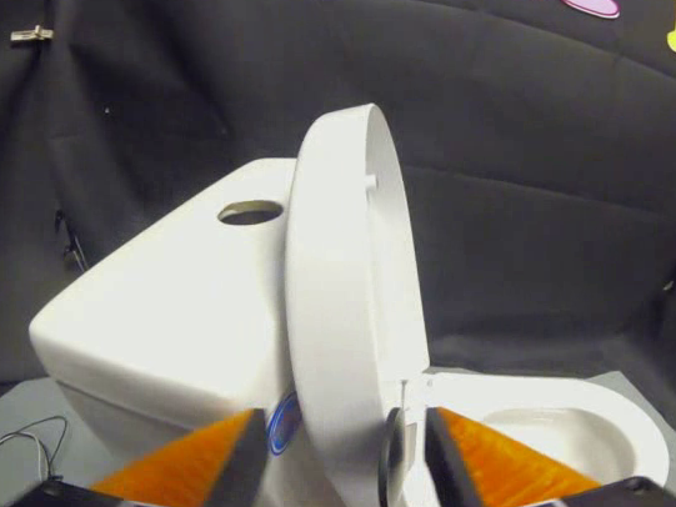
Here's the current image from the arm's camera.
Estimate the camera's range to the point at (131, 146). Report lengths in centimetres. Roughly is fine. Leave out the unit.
84
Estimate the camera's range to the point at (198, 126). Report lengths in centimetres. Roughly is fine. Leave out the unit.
80
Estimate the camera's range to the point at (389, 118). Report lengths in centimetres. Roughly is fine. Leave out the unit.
76
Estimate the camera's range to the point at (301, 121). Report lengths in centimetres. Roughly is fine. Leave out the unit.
78
